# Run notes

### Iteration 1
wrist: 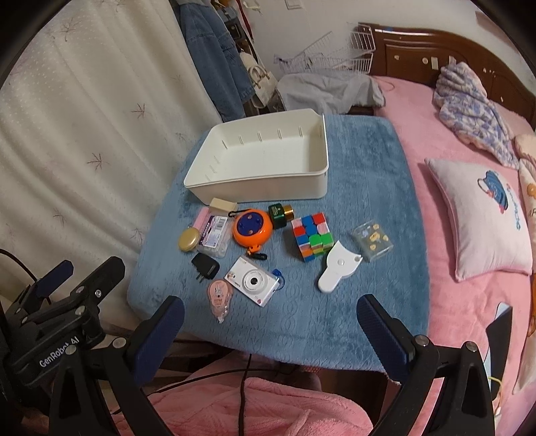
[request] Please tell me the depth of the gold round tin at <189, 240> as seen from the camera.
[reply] 38.9 cm
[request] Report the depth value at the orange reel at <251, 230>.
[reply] 36.9 cm
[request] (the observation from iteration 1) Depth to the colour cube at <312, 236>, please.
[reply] 31.0 cm
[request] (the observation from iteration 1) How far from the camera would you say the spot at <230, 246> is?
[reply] 40.7 cm

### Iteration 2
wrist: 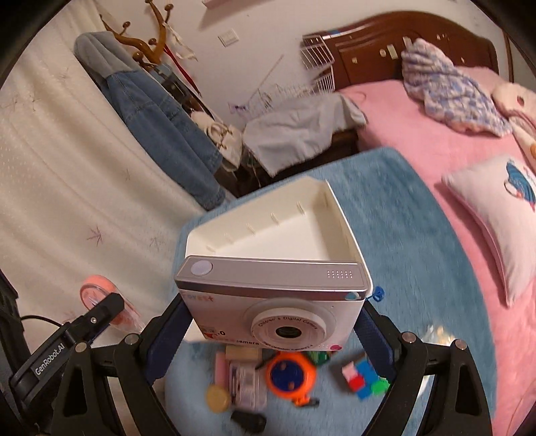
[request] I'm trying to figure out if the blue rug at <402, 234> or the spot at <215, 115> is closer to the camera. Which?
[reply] the blue rug at <402, 234>
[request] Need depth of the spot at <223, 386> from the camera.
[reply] 27.2 cm
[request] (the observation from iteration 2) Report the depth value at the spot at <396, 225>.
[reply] 32.0 cm
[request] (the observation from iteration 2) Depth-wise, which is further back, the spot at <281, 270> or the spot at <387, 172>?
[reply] the spot at <387, 172>
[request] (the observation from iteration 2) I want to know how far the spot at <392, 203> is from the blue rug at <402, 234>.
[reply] 7.1 cm
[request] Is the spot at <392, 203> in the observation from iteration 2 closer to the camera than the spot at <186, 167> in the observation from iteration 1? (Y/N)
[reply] Y
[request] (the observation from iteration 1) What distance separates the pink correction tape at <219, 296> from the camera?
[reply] 35.1 cm
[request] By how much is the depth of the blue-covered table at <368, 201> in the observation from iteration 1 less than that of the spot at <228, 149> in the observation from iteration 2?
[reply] 48.4 cm
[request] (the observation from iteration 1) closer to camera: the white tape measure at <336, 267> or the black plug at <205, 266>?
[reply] the white tape measure
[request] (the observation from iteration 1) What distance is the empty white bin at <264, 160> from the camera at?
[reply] 50.3 cm
